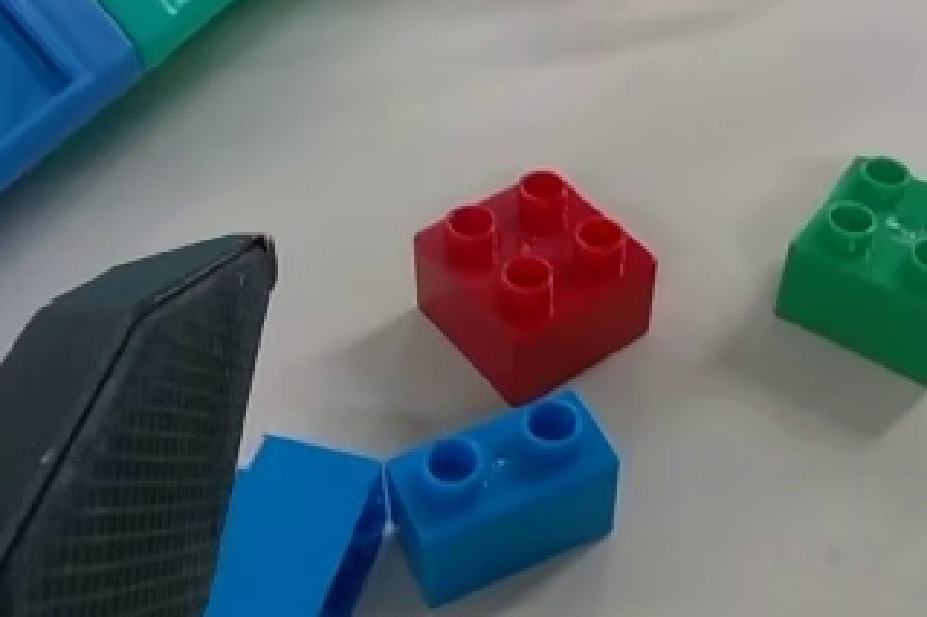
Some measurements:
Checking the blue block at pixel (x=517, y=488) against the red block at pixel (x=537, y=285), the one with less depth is the blue block.
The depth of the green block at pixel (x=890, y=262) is 21.0 cm.
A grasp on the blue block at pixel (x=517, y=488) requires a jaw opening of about 2.3 cm.
